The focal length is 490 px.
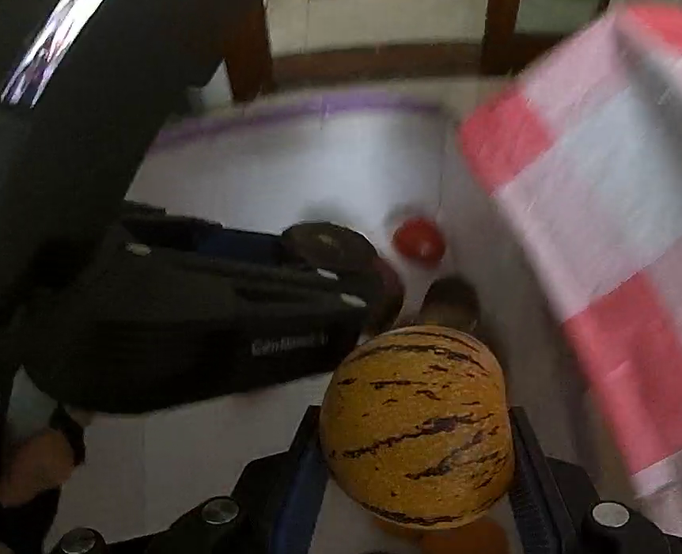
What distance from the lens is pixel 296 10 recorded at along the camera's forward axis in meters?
1.707

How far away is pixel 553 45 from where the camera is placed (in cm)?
127.6

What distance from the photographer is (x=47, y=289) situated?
77 millimetres

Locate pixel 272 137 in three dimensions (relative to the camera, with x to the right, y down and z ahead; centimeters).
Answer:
(-5.0, -9.7, 33.0)

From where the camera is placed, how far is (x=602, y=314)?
0.454 feet

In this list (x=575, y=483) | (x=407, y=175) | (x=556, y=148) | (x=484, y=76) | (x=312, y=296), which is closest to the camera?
(x=575, y=483)

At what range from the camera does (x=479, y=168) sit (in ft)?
0.605

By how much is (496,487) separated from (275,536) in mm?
45

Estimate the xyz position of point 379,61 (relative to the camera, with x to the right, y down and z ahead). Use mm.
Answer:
(101, -666, 1397)

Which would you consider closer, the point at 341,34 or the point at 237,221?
the point at 237,221

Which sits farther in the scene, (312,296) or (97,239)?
(312,296)

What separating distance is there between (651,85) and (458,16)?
1717 mm

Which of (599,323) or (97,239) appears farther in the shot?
(599,323)

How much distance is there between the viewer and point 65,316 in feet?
0.253

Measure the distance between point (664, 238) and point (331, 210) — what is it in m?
0.282

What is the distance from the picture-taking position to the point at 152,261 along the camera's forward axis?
10.2 cm

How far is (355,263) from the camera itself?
207 mm

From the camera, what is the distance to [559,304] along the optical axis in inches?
5.95

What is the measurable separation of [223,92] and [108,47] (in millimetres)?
1381

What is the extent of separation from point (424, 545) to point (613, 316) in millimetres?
169

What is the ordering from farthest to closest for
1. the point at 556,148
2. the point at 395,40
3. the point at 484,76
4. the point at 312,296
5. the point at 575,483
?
1. the point at 395,40
2. the point at 484,76
3. the point at 556,148
4. the point at 312,296
5. the point at 575,483

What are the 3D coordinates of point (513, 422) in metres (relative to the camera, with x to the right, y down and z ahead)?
(0.039, 0.033, 0.103)

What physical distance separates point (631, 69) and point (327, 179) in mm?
250
